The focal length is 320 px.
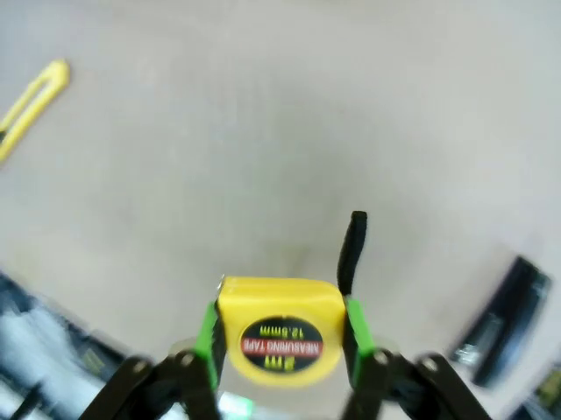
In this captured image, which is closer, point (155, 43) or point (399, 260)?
point (155, 43)

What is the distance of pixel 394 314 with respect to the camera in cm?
23.8

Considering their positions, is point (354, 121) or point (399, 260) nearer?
point (354, 121)

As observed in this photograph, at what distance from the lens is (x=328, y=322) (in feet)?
0.423

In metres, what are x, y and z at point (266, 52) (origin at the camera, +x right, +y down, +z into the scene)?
(-0.009, -0.104, 0.180)

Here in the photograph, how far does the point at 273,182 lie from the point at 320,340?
0.112m

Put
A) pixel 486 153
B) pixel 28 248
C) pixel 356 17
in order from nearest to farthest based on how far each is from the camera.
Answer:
pixel 356 17, pixel 486 153, pixel 28 248

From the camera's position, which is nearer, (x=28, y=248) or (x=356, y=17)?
(x=356, y=17)

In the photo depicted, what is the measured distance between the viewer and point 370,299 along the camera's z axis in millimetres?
234

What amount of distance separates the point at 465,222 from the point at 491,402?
0.258 metres

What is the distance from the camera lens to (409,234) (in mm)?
216

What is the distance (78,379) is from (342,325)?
611 mm

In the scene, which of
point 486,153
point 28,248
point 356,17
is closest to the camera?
point 356,17

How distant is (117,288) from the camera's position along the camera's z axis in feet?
0.790

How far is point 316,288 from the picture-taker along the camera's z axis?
0.135m

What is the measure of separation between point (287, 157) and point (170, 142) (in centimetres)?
7.9

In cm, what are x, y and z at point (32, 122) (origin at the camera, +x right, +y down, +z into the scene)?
(-20.4, -7.9, 19.8)

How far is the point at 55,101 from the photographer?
19.2 cm

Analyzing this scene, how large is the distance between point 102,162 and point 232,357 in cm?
16.9

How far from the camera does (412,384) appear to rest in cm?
8.8

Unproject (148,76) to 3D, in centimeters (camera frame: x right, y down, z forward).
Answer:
(-8.9, -9.5, 18.7)

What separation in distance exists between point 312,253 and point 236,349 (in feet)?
0.356

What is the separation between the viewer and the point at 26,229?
0.750ft
